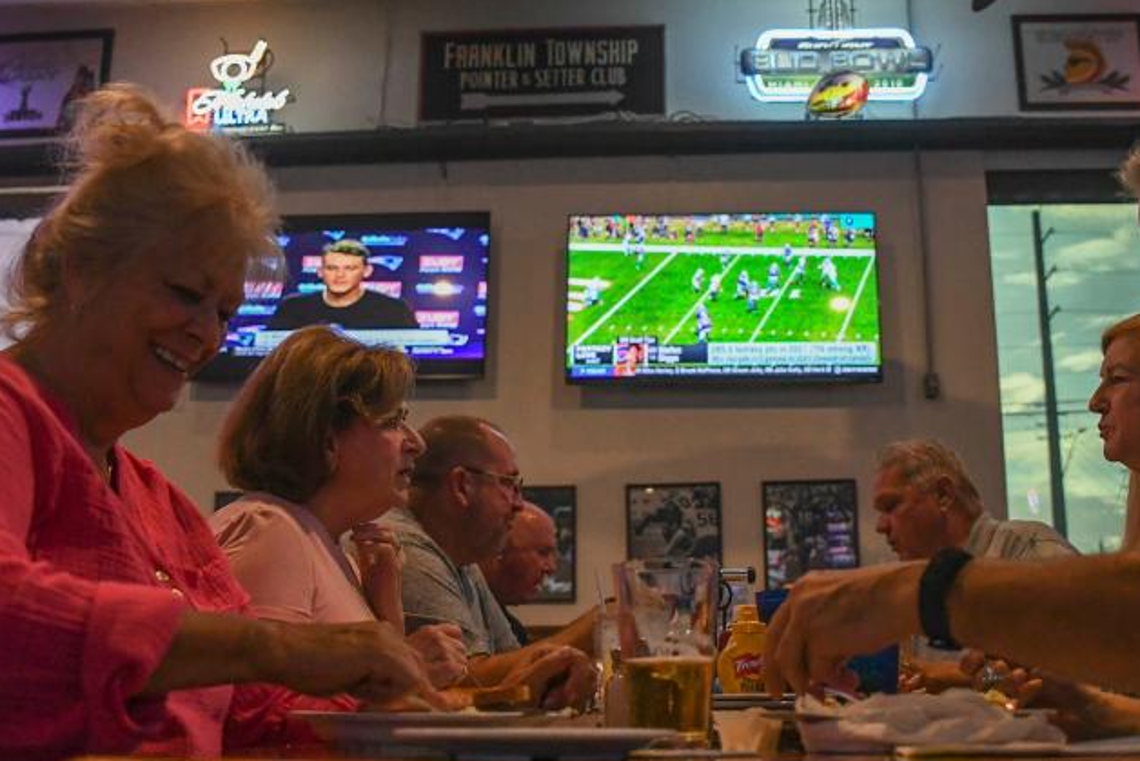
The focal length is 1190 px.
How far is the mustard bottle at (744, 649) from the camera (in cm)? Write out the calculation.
Endpoints: (742, 604), (739, 694)
Real size ~ 17.0 cm
Size in the image = sqrt((742 - 739)**2 + (694 - 604)**2) = 90 px
Depth = focal length * real size / size in the image = 1190 * 17.0 / 90 = 224.8 cm
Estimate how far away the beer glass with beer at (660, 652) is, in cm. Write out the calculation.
Endpoints: (696, 561), (696, 744)
Real size ~ 18.8 cm
Size in the image = 744 - 561 = 183 px
Depth = focal length * real size / size in the image = 1190 * 18.8 / 183 = 122.3 cm
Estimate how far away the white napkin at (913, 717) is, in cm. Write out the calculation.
Endpoints: (798, 726), (1043, 716)
Real size ~ 19.7 cm
Size in the image = sqrt((1043 - 798)**2 + (726 - 716)**2) = 245 px
Depth = focal length * real size / size in the image = 1190 * 19.7 / 245 = 95.7 cm
